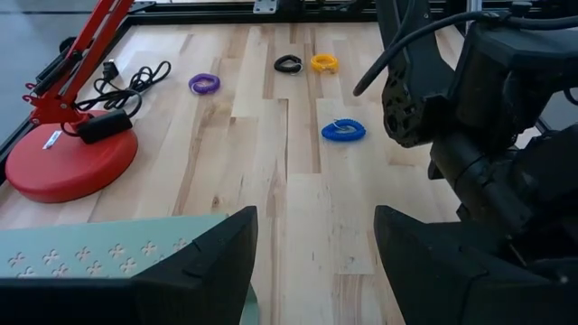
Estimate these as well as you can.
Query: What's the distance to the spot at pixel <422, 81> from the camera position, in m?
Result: roughly 0.275 metres
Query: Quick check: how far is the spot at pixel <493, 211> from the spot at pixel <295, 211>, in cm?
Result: roughly 19.3 centimetres
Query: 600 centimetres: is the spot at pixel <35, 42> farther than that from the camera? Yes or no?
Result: no
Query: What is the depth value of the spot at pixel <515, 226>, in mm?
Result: roughly 178 millimetres
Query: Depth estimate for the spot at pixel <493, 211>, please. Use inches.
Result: roughly 7.6 inches
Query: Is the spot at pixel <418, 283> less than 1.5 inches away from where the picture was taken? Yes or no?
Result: no
